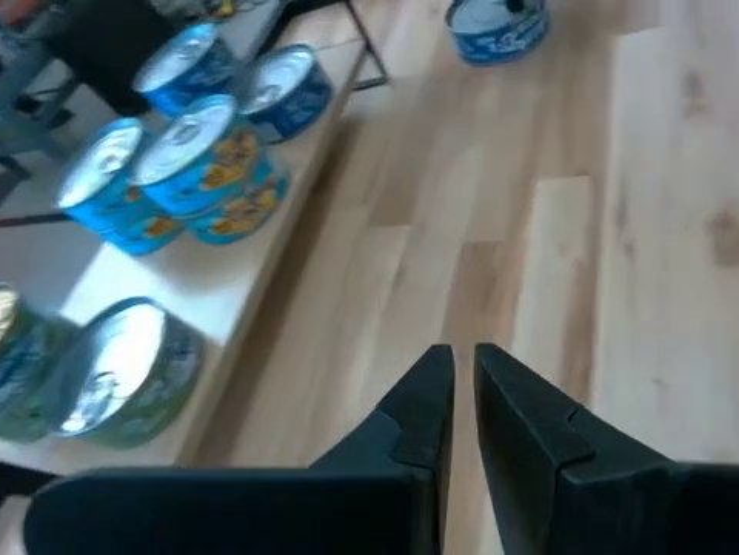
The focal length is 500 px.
**Question:** Which object lies further away from the lens, the surface at (147, 381) or the surface at (122, 524)? Answer in JSON.
**Answer:** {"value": "surface at (147, 381)"}

**Question:** Less than 100cm between the lens and the surface at (62, 47)? Answer in JSON.
**Answer:** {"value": false}

**Question:** How far is the surface at (611, 265) from where the picture was taken? Answer in cm. Answer in JSON.
**Answer:** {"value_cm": 26.5}

**Question:** What's nearer the camera in this picture, the surface at (718, 116) or the surface at (122, 94)? Answer in JSON.
**Answer:** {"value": "surface at (718, 116)"}

**Question:** Is the surface at (365, 302) more distant from the camera than 20cm? Answer in JSON.
**Answer:** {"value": true}

